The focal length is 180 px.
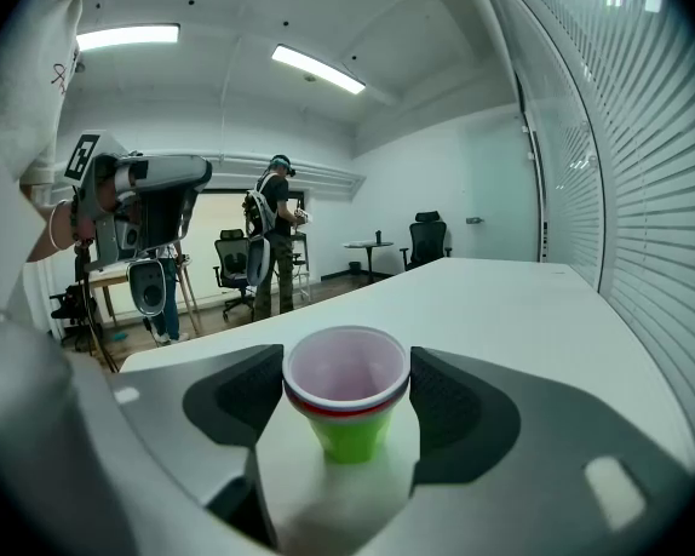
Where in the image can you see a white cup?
[345, 373]

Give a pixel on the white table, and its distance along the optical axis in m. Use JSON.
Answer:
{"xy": [517, 308], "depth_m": 0.314}

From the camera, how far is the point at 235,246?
99.74 inches

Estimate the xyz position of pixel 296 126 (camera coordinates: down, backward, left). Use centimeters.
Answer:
(-272.4, -265.4, 94.7)

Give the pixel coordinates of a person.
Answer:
(277, 230)

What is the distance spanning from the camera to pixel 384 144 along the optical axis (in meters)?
2.85

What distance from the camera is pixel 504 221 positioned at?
176.0 centimetres

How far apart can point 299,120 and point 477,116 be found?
2944 mm

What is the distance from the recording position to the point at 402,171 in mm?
2705

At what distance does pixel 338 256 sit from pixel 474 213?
2.65 meters

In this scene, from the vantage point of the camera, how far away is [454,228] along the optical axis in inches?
89.95

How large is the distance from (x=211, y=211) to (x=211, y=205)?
0.10 m

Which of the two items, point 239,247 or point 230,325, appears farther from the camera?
point 239,247

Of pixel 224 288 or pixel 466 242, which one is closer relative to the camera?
pixel 466 242

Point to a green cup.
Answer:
(351,439)

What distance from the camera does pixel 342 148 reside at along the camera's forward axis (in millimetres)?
3318

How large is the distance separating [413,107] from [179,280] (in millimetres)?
4132

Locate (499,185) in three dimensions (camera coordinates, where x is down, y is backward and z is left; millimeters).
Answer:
(-1082, -1692, -1853)

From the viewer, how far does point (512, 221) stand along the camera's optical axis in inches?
66.20

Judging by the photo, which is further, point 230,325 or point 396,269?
point 396,269

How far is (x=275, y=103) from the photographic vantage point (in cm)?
230.1
